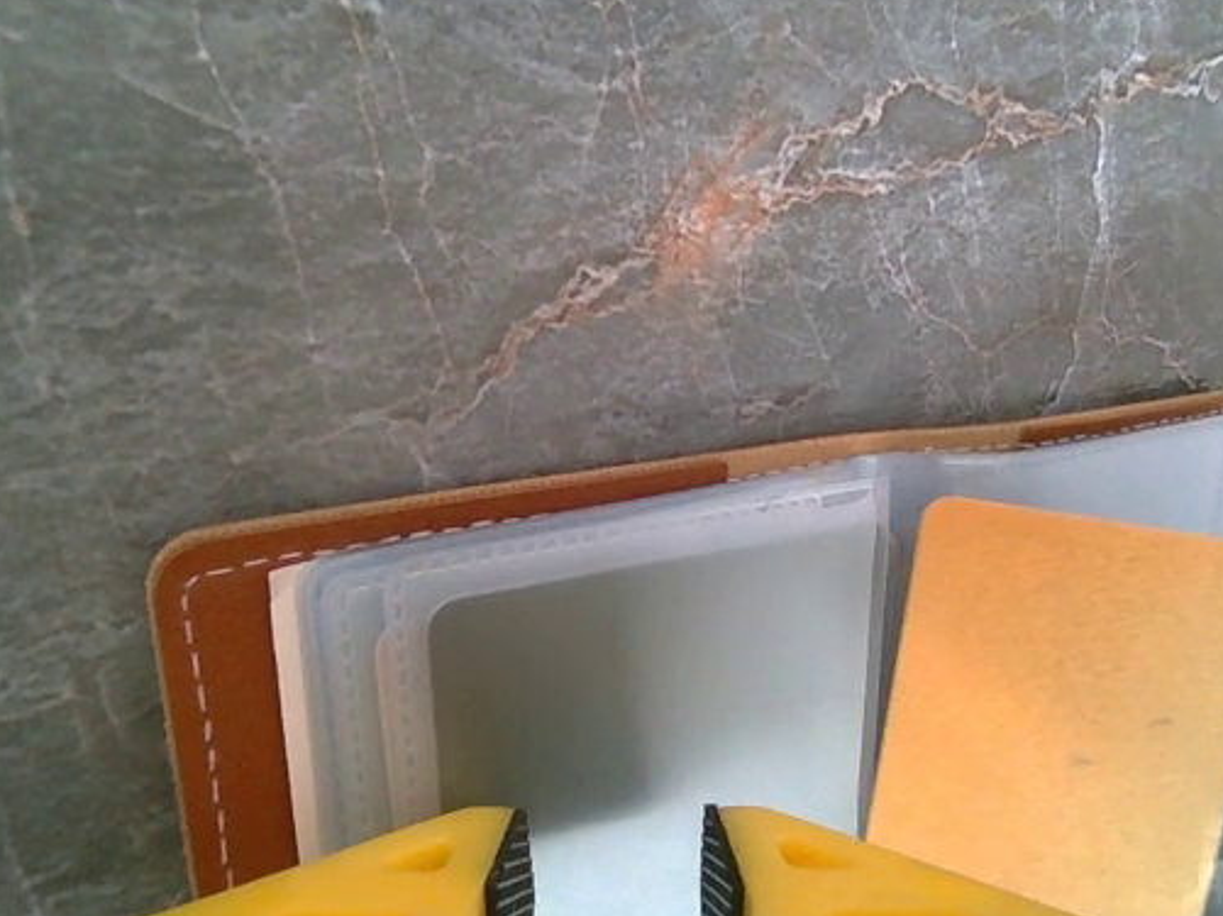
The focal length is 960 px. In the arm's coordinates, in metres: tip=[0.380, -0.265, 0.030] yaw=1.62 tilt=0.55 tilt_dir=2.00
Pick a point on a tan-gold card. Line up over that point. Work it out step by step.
Tan-gold card: at (1067, 714)
Spot straight below the gripper: (566, 802)
Gap right in the picture ≈ 0.044 m
Gap up in the picture ≈ 0.011 m
Picture right, in the arm's axes = (cos(yaw), sin(yaw)) = (cos(1.62), sin(1.62)) = (-0.049, 0.999)
Picture up, in the arm's axes = (-sin(yaw), cos(yaw)) = (-0.999, -0.049)
Move = gap right × picture right + gap up × picture up = 0.044 × (-0.049, 0.999) + 0.011 × (-0.999, -0.049) = (-0.013, 0.043) m
Goal = tip + move = (0.380, -0.265) + (-0.013, 0.043) = (0.367, -0.222) m
Length of the move = √((-0.013)² + 0.043²) = 0.045 m
Already lined up (within 0.02 m)? 0.045 ≥ 0.02, so no
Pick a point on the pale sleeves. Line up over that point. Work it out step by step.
Pale sleeves: at (640, 663)
Spot straight below the gripper: (566, 802)
Gap right in the picture ≈ 0.009 m
Gap up in the picture ≈ 0.015 m
Picture right, in the arm's axes = (cos(yaw), sin(yaw)) = (cos(1.62), sin(1.62)) = (-0.049, 0.999)
Picture up, in the arm's axes = (-sin(yaw), cos(yaw)) = (-0.999, -0.049)
Move = gap right × picture right + gap up × picture up = 0.009 × (-0.049, 0.999) + 0.015 × (-0.999, -0.049) = (-0.015, 0.008) m
Goal = tip + move = (0.380, -0.265) + (-0.015, 0.008) = (0.365, -0.257) m
Length of the move = √((-0.015)² + 0.008²) = 0.017 m
Already lined up (within 0.02 m)? 0.017 < 0.02, so yes
